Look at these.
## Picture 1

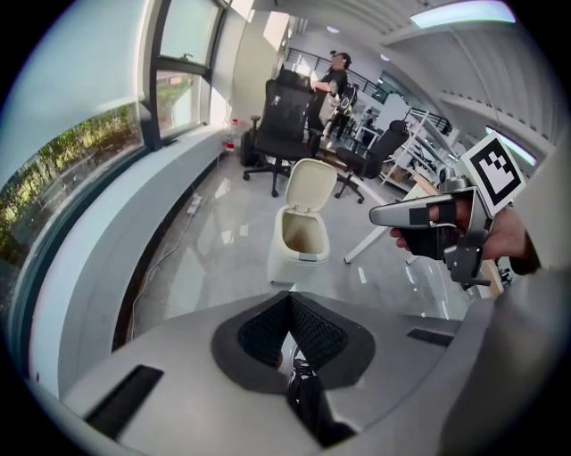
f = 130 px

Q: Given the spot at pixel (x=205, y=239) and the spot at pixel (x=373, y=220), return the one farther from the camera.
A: The spot at pixel (x=205, y=239)
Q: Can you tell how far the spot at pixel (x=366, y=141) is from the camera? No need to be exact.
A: 382 cm
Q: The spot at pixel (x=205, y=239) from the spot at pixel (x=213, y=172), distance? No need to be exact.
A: 85 cm
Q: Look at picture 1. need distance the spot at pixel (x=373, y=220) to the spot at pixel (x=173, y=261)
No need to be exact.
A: 94 cm
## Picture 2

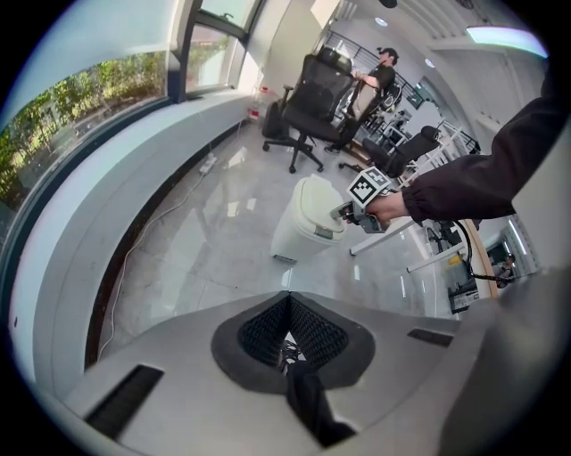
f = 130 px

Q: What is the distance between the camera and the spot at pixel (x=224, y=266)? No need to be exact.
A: 62 cm
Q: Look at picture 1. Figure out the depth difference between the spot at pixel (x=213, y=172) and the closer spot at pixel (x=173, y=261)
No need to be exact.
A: 63 cm
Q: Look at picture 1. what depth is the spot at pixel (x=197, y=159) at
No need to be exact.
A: 95 cm
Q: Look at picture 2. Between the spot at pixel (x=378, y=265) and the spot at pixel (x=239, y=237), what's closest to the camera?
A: The spot at pixel (x=239, y=237)
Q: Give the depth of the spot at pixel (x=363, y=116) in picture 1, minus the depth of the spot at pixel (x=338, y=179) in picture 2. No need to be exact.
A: 202 cm
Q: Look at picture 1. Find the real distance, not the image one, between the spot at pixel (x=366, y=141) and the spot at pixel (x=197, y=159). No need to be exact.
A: 515 cm
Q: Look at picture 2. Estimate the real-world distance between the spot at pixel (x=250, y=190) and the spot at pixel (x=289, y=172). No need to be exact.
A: 44 cm
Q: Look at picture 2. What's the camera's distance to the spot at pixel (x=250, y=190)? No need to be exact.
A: 91 cm
